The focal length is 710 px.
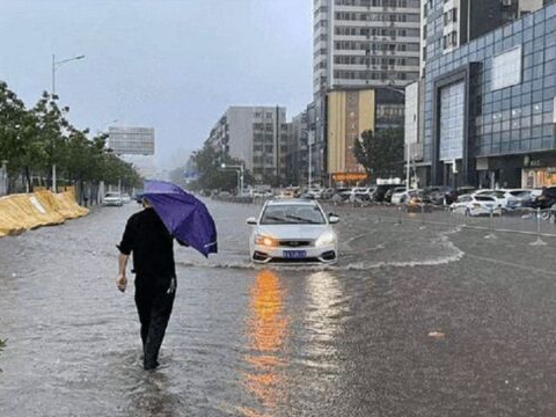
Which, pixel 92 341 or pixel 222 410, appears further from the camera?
pixel 92 341

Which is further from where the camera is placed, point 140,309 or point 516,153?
point 516,153

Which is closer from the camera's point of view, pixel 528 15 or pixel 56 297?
pixel 56 297

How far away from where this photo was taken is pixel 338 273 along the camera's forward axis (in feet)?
45.6

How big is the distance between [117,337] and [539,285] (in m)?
7.61

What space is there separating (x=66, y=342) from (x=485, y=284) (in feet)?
24.8

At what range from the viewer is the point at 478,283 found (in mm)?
12629

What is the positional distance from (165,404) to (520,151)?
65145 mm

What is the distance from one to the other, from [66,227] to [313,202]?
1730 cm

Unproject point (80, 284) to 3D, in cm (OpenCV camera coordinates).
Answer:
(-349, 134, 1250)

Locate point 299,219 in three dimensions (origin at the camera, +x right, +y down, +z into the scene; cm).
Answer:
(46, 24, 1559)

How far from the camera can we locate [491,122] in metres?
72.2

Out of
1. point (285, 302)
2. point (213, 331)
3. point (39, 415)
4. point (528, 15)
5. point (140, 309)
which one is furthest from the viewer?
point (528, 15)

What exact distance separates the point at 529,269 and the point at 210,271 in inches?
258

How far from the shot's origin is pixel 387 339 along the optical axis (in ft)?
25.9

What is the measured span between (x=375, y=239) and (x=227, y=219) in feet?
52.0

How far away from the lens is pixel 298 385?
19.9ft

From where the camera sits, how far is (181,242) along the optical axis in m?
6.73

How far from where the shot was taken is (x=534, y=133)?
63.5m

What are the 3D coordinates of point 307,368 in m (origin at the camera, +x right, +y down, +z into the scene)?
(0.27, 1.48, 6.62)

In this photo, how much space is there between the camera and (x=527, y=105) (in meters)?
64.9

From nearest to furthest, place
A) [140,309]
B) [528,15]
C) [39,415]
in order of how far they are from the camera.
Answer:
[39,415] → [140,309] → [528,15]

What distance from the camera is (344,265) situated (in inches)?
602
